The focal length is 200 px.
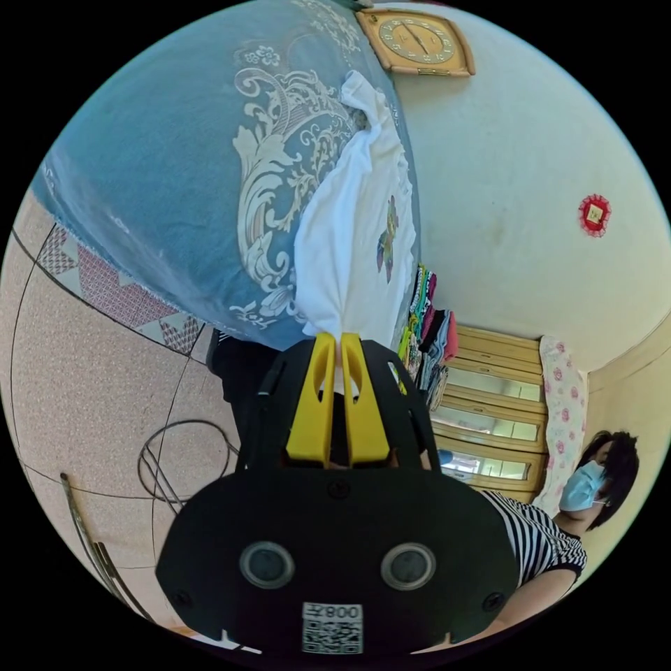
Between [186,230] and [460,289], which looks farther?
[460,289]

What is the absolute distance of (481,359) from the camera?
165.7 centimetres

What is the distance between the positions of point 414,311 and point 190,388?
117.6 cm

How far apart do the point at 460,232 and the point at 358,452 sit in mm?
1416

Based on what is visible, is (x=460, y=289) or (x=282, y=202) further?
(x=460, y=289)

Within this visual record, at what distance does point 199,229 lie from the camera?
10.7 cm

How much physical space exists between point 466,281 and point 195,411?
1.916 metres

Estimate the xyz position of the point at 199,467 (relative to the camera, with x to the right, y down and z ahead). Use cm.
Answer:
(-64.2, 58.3, 65.4)

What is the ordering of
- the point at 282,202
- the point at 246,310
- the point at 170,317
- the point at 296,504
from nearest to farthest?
the point at 296,504, the point at 282,202, the point at 246,310, the point at 170,317

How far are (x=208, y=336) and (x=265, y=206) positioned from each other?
0.642 m

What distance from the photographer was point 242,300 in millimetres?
172

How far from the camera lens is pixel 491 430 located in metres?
1.435

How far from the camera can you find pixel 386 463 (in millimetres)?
61

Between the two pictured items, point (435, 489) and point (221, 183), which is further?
point (221, 183)

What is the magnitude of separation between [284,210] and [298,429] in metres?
0.184

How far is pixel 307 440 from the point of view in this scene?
6.5cm

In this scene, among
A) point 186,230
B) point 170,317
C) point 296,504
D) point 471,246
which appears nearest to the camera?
point 296,504

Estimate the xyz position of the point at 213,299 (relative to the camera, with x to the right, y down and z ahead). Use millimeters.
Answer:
(-115, -38, 157)

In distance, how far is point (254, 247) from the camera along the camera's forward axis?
0.146 metres

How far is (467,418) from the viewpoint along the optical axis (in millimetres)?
1589

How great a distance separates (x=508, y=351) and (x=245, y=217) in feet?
7.620

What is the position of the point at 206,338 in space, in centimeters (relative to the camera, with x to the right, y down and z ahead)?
(-47.8, -0.8, 61.8)

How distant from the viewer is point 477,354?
1695 millimetres
